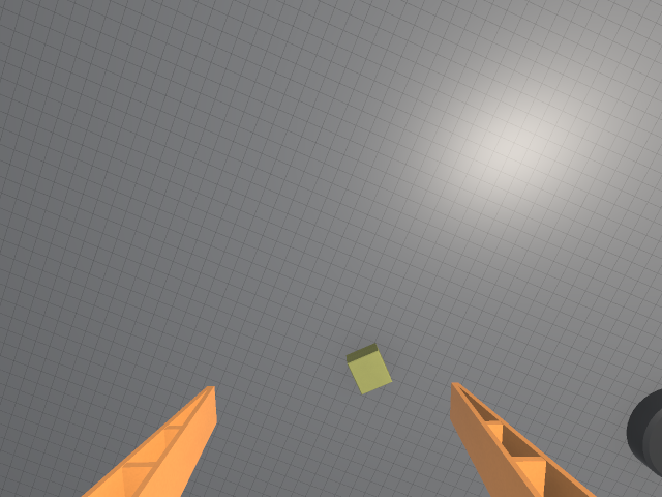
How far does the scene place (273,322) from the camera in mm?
311

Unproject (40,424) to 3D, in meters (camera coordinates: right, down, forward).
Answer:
(-0.290, 0.175, 0.322)

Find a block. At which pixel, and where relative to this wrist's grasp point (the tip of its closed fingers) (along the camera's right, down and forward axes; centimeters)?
(368, 369), offset (3.4, 4.2, 15.3)

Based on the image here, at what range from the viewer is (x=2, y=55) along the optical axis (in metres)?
0.281

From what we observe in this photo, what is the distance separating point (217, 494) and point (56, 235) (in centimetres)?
30.1

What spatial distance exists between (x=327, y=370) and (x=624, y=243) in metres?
0.306

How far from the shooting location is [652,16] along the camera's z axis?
0.279 metres

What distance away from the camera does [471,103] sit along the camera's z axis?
0.943ft

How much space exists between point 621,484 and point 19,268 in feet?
2.083

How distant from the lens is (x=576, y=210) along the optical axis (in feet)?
0.981

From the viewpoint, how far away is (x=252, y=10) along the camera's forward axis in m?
0.278

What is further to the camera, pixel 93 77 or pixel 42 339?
pixel 42 339

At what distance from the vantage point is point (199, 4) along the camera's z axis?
0.277m

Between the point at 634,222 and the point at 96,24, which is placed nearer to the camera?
the point at 96,24

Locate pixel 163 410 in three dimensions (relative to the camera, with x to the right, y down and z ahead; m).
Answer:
(-0.166, 0.161, 0.321)

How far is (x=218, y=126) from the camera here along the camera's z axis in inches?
11.37

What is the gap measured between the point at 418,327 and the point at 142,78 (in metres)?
0.339
